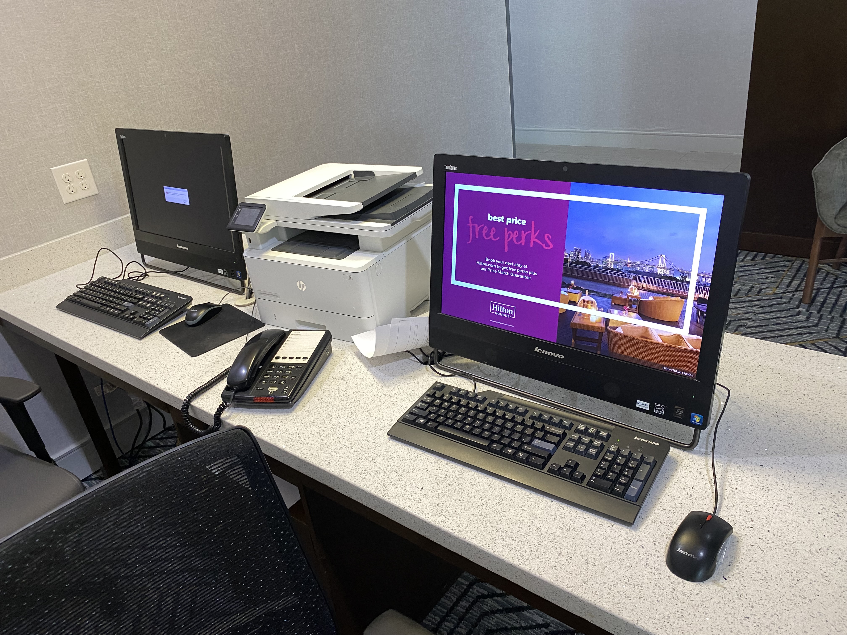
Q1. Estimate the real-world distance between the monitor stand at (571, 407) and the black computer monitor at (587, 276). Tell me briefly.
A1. Looks like 0.8 ft.

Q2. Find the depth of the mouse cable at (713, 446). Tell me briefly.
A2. Close to 4.1 ft.

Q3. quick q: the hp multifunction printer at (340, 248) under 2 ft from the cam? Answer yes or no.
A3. No

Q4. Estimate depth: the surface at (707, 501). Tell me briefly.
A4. Looks like 3.8 ft.

